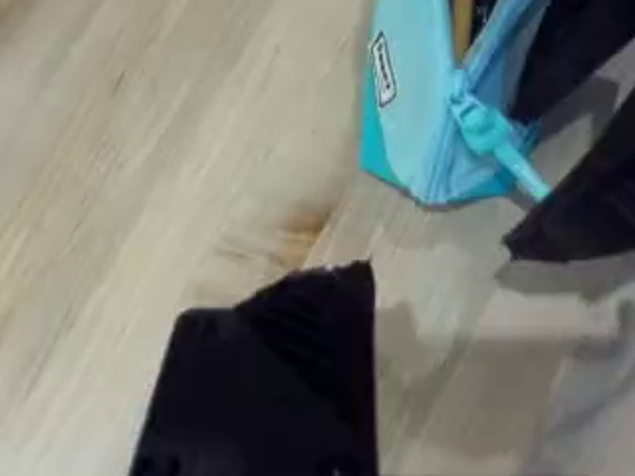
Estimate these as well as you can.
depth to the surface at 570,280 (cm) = 34.0
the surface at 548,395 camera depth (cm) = 33.2
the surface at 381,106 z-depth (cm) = 33.9
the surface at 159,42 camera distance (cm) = 41.4
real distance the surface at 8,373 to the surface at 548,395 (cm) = 27.3
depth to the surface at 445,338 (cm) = 34.7
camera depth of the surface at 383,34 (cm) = 33.3
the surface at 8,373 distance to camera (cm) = 39.0
